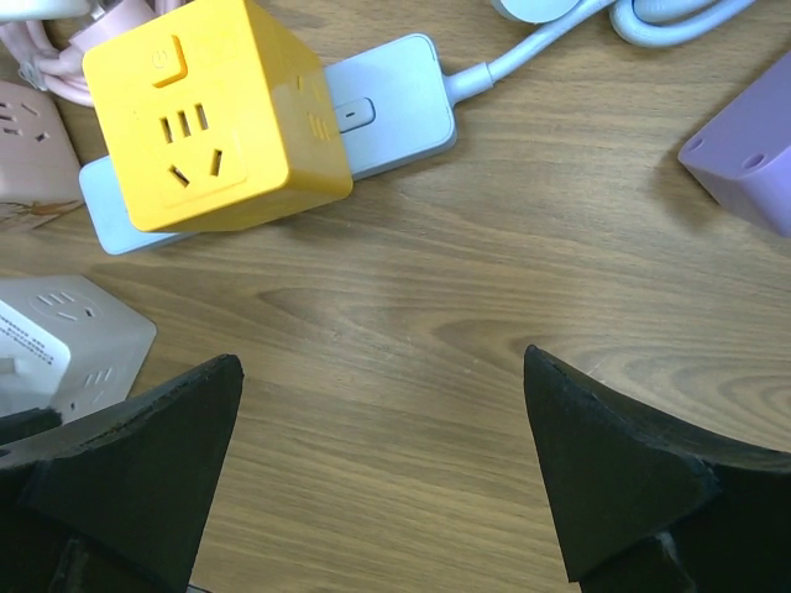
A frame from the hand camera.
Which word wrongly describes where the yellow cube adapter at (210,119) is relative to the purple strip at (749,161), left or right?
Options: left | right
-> right
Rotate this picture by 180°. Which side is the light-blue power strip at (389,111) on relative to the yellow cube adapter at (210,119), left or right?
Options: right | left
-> left
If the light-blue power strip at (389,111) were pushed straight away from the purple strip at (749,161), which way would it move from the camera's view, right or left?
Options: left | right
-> left
